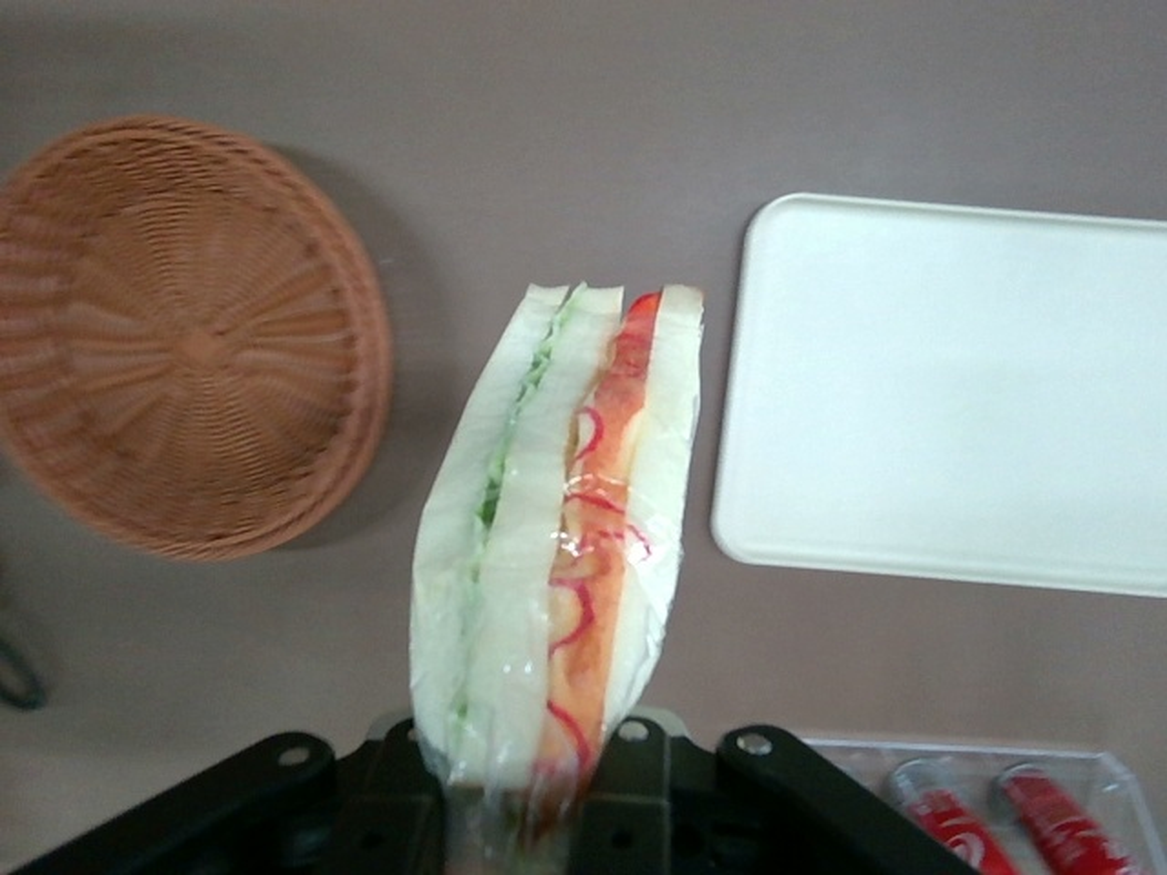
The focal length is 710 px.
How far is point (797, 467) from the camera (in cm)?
51.7
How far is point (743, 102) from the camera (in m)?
0.469
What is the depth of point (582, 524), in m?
0.123
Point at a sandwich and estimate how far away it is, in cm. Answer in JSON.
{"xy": [557, 556], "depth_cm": 11.9}
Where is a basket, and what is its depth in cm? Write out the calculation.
Location: (183, 338)
Edge pixels: (196, 124), (196, 558)
Size in the image = 558 − 124 = 434 px
Physical size ≈ 28.6 cm
Distance = focal length × physical size / size in the image = 710 × 28.6 / 434 = 46.8 cm
